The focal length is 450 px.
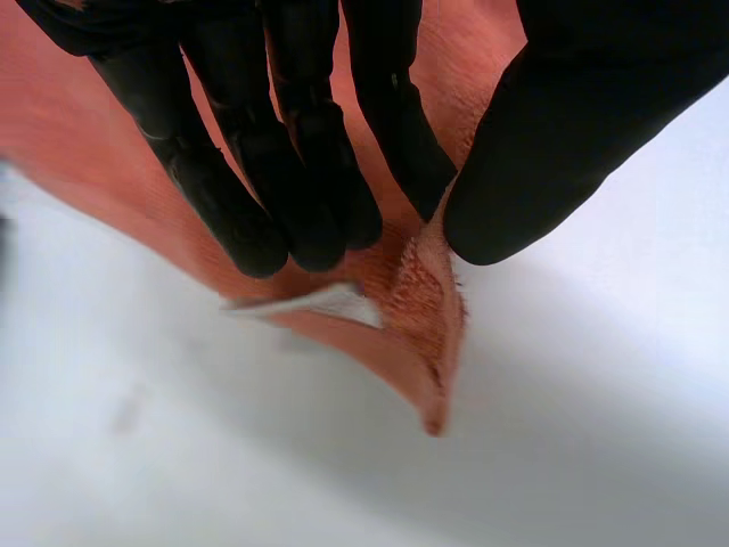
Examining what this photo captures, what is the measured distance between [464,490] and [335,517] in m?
0.065

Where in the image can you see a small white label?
[326, 302]

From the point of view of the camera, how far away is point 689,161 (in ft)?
0.746

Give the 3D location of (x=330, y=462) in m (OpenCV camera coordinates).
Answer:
(-0.018, 0.094, 0.226)

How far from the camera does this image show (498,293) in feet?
0.756

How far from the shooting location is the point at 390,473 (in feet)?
0.724

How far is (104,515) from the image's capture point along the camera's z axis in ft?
0.778

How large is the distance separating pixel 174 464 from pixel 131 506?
0.031m

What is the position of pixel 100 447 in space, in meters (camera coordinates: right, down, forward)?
(-0.148, 0.095, 0.247)

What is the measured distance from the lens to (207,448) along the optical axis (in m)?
0.237

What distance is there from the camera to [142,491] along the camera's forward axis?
0.238 m

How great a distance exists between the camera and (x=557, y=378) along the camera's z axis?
0.220 m

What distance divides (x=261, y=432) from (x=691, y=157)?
0.265 m

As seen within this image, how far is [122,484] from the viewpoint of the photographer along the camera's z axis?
24.0 centimetres
